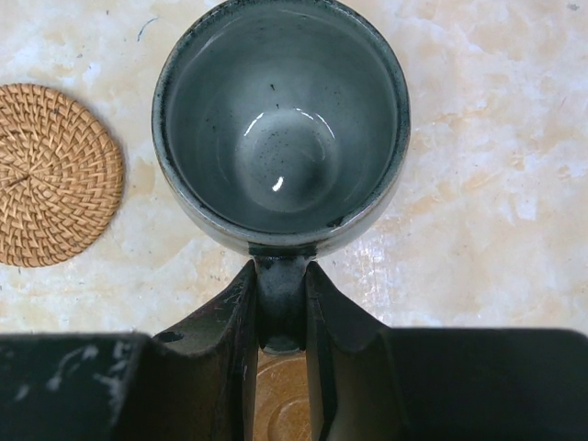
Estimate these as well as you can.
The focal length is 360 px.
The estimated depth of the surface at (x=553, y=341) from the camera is 3.4 cm.
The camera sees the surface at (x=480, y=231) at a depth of 20.8 cm.
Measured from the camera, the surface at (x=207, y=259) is 20.2 cm away.
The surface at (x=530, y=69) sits 20.9 cm from the camera.
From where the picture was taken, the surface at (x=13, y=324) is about 19.9 cm away.
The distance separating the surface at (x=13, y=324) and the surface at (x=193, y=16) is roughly 20.0 cm.
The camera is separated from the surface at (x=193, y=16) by 20.1 cm.
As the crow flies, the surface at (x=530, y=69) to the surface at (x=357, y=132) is 14.7 cm.
